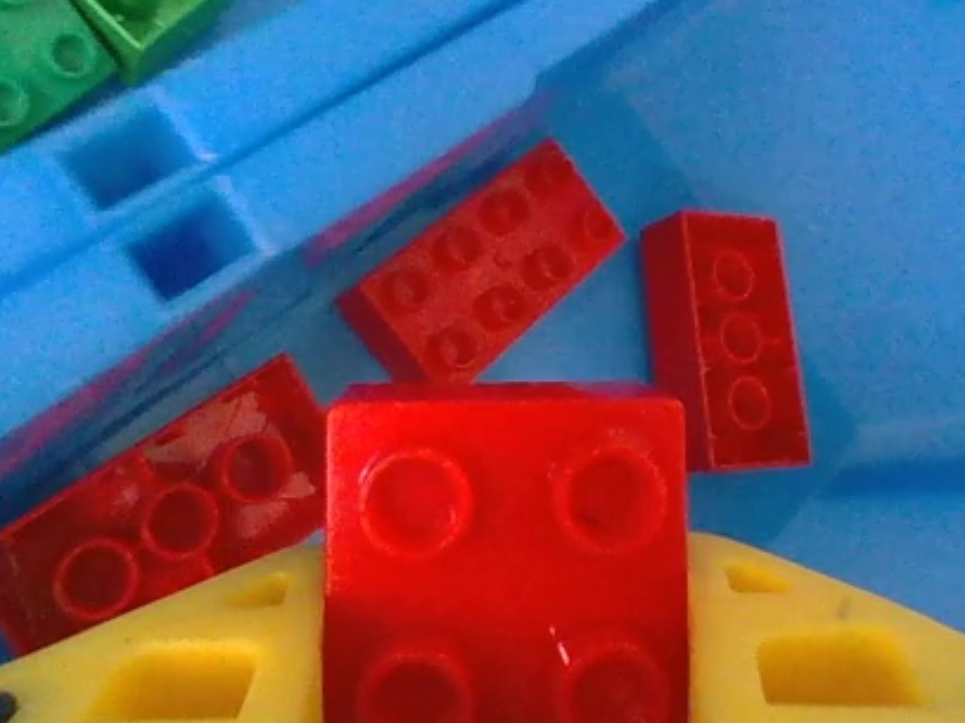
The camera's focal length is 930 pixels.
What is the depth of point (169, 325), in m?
0.09
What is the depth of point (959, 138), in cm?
20.0
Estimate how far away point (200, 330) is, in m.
0.11
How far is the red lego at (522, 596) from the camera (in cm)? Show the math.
Physical size ≈ 2.9 cm
Edge pixels: (326, 596), (686, 596)
Apparent size = 686 - 326 = 360 px
Depth = focal length × physical size / apparent size = 930 × 2.9 / 360 = 7.5 cm
